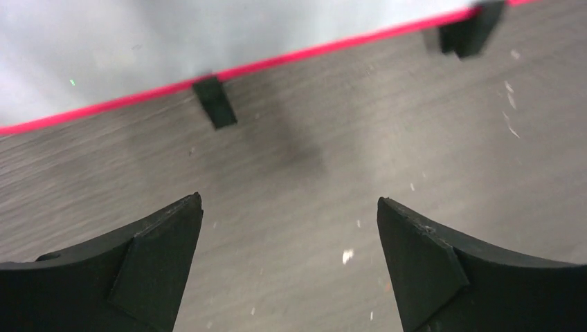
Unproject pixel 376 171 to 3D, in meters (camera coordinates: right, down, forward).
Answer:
(0.055, 0.002, 0.197)

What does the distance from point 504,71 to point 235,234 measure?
0.660 feet

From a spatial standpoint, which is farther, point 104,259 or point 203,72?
point 203,72

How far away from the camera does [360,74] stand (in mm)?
176

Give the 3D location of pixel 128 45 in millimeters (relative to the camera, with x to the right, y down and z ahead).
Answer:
(-88, -65, 158)

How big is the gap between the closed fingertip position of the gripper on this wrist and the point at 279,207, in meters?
0.050

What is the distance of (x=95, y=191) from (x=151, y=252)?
11.3 centimetres

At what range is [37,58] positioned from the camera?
0.154 m

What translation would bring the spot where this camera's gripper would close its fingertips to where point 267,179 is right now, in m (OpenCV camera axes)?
(-0.014, -0.010, 0.041)

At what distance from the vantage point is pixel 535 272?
0.053 meters

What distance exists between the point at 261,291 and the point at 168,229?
0.423ft

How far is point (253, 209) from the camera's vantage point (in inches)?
7.74

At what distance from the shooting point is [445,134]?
194 mm

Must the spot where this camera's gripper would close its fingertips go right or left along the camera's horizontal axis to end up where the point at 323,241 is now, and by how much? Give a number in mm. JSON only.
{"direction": "right", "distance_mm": 24}

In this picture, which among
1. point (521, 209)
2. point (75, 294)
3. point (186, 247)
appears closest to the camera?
point (75, 294)

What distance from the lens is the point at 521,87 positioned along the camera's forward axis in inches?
7.46

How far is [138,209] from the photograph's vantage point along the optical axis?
188mm

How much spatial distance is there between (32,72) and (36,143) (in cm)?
4.0

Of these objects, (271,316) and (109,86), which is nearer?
(109,86)

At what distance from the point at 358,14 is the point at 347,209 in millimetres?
119

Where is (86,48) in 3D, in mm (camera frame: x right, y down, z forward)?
(-109, -63, 156)

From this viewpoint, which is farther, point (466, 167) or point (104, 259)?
point (466, 167)

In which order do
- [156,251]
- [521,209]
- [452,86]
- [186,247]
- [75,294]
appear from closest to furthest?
[75,294] < [156,251] < [186,247] < [452,86] < [521,209]

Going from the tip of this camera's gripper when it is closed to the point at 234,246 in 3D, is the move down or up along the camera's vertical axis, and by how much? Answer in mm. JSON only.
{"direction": "down", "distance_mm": 36}

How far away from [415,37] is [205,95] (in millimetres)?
125

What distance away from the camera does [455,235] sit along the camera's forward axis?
95 millimetres

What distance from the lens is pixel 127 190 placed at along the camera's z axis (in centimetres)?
18.3
